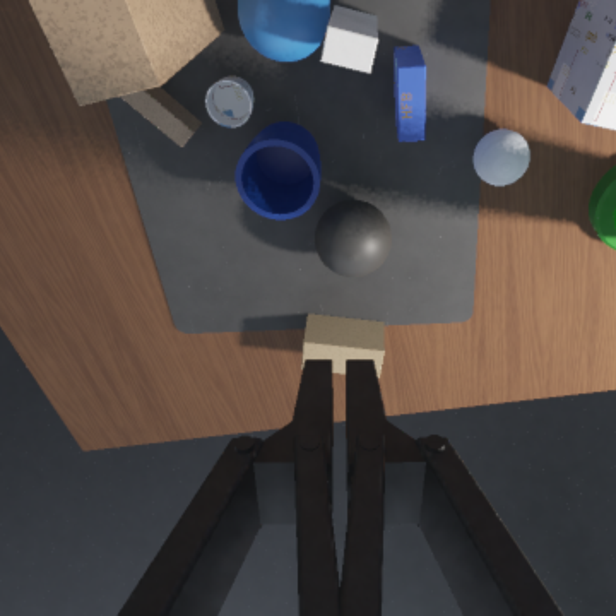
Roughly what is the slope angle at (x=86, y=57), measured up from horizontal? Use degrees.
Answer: Approx. 0 degrees.
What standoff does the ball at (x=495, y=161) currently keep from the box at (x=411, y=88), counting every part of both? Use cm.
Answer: Approx. 5.3 centimetres.
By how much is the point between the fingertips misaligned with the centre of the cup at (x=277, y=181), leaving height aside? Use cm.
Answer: Approx. 9.3 centimetres.
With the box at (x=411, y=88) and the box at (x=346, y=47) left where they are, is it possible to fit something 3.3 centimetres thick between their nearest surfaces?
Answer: No.
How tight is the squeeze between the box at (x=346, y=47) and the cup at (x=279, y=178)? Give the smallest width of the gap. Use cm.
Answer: Approx. 7.1 centimetres.
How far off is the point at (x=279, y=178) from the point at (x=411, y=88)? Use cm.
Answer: Approx. 15.8 centimetres.
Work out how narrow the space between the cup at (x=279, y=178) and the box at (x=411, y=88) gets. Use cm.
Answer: Approx. 6.7 centimetres.
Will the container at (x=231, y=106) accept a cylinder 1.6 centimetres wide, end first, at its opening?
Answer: Yes.
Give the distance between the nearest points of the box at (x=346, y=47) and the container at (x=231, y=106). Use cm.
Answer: Approx. 7.5 centimetres.
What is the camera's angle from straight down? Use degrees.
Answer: Approx. 35 degrees.
